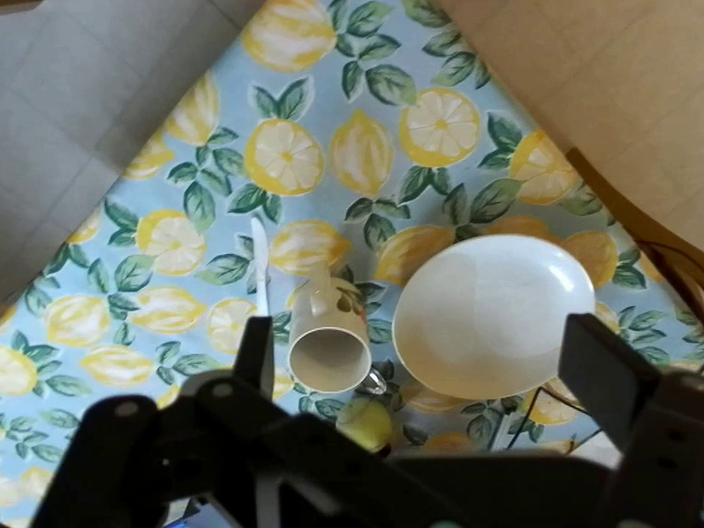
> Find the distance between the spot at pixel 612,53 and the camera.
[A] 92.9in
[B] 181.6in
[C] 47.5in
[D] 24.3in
C
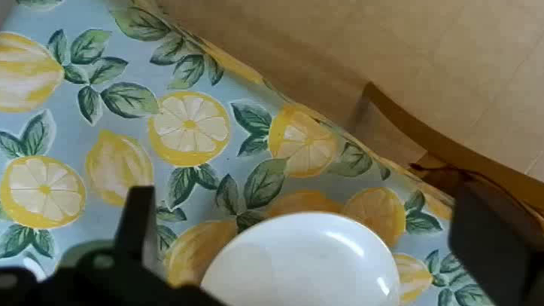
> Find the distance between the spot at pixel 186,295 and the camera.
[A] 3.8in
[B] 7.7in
A
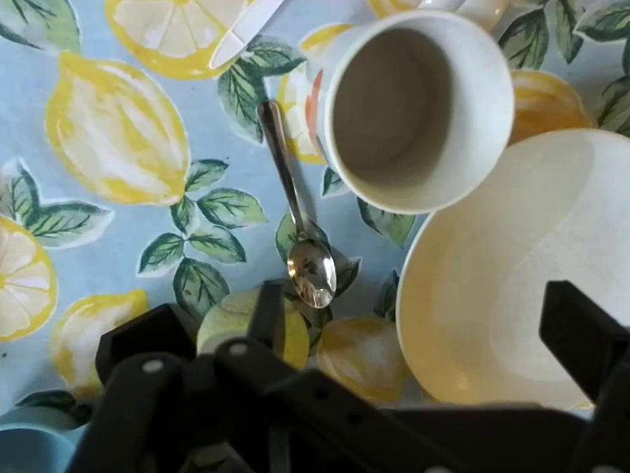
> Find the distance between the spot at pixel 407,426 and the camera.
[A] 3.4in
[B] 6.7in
A
